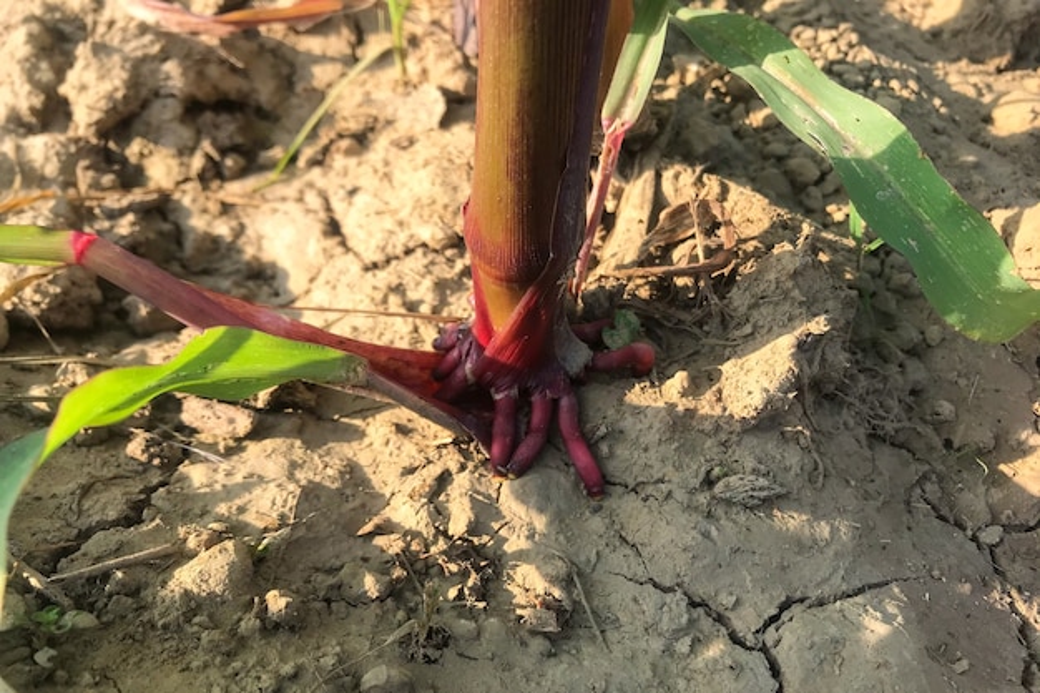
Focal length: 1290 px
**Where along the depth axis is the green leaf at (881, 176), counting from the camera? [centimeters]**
27.3

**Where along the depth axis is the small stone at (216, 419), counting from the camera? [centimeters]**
29.1

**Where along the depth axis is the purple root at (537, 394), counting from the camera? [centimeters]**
28.9

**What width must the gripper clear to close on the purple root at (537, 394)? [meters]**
0.048

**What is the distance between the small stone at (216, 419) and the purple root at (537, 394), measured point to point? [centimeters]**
7.3

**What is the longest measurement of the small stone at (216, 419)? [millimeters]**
17

